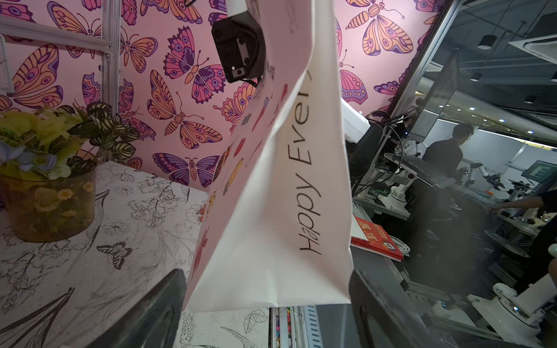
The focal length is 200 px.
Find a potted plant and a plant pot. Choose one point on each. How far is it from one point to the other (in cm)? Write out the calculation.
Potted plant: at (47, 177), depth ≈ 41.8 cm
Plant pot: at (49, 208), depth ≈ 43.0 cm
Offset across the image ≈ 6.6 cm
Depth offset = 43.0 - 41.8 = 1.2 cm
Total distance = √(offset across the image² + depth offset²) = √(6.6² + 1.2²) = 6.7 cm
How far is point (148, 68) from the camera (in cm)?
69.4
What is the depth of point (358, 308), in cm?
9.1
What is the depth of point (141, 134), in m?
0.78
